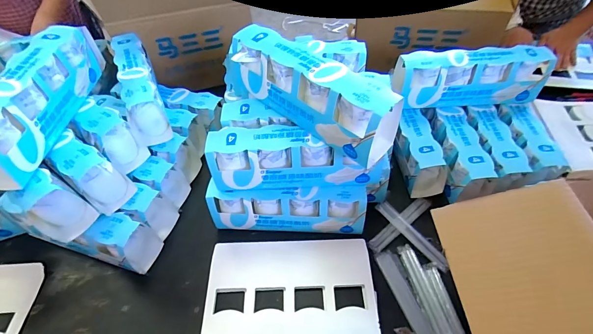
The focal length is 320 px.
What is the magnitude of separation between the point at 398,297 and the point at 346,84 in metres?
0.34

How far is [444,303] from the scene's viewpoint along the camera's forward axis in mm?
492

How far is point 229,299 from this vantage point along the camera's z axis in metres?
0.52

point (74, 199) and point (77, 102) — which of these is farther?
point (77, 102)

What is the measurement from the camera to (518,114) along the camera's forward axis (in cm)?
62.2

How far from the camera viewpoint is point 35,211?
1.477 ft

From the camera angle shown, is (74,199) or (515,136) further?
(515,136)

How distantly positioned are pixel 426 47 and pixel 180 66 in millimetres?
588

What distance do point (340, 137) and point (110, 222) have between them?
389mm

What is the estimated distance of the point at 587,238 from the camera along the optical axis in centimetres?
34.6

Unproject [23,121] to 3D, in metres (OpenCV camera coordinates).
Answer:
(-0.370, -0.062, 0.434)

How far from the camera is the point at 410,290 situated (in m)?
0.52

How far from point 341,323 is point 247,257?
18.4 centimetres

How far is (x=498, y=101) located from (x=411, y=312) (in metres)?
0.44

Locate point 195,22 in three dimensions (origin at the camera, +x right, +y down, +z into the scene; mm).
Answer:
(-229, -328, 728)

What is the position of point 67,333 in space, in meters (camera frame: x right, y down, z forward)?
(-0.356, 0.259, 0.499)

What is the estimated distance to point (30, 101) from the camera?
445 millimetres

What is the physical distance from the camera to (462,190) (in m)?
0.57

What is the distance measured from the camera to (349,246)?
558mm

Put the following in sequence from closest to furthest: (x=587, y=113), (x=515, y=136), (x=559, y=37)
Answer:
1. (x=515, y=136)
2. (x=587, y=113)
3. (x=559, y=37)

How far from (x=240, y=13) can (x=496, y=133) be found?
592mm

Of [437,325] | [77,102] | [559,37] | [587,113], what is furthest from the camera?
[559,37]

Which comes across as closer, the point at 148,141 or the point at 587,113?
the point at 148,141
